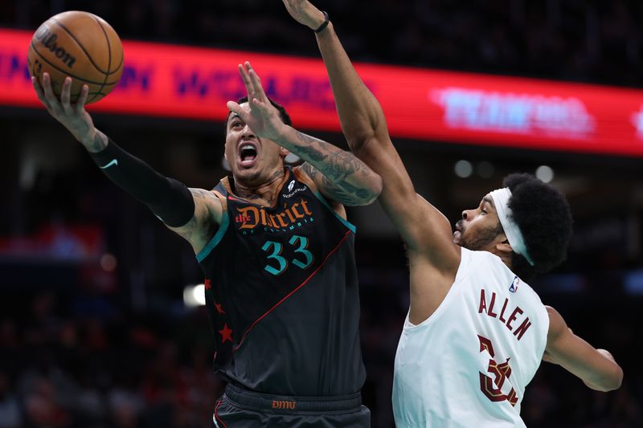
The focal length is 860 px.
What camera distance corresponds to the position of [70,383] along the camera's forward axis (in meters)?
10.4

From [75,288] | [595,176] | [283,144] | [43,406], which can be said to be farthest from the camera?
[595,176]

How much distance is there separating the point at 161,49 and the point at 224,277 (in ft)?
24.6

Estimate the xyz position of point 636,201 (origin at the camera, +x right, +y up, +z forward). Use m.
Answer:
(7.51, 0.31, 20.61)

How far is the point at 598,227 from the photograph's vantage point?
21.0 metres

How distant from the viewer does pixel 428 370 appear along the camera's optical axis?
3.79m

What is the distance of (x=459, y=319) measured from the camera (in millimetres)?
3771

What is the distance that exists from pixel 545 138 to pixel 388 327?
12.7 ft

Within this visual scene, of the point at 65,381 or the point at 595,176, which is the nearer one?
the point at 65,381

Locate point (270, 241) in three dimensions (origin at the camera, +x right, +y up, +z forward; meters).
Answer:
(-0.23, -0.12, 3.86)

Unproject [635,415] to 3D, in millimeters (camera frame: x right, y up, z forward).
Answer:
(4809, -3091, 13227)

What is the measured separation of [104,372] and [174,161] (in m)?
7.92

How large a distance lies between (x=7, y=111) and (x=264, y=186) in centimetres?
706

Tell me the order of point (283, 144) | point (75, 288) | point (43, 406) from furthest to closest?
point (75, 288)
point (43, 406)
point (283, 144)

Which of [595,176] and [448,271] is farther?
[595,176]

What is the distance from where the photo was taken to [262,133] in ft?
11.3

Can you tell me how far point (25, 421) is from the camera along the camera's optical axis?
9.74m

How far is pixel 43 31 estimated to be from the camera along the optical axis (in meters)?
3.52

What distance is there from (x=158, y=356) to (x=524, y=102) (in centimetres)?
623

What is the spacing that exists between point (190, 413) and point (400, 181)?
7.41m

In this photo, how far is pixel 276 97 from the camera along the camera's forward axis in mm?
11023

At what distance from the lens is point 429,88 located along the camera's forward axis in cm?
1193

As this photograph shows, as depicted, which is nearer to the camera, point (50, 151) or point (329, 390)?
point (329, 390)
